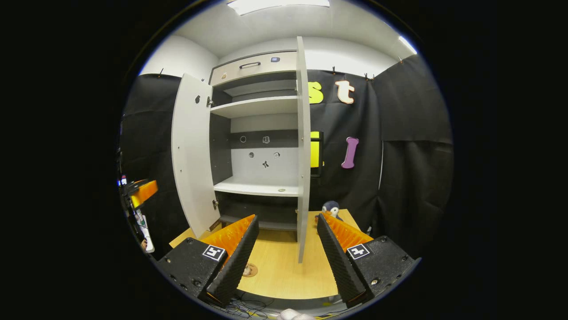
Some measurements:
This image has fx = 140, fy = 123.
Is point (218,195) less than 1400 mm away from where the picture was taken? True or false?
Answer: true
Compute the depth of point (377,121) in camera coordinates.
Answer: Roughly 948 mm from the viewpoint.
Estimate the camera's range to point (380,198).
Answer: 1049 mm, roughly.
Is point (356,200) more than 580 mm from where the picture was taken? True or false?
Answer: true
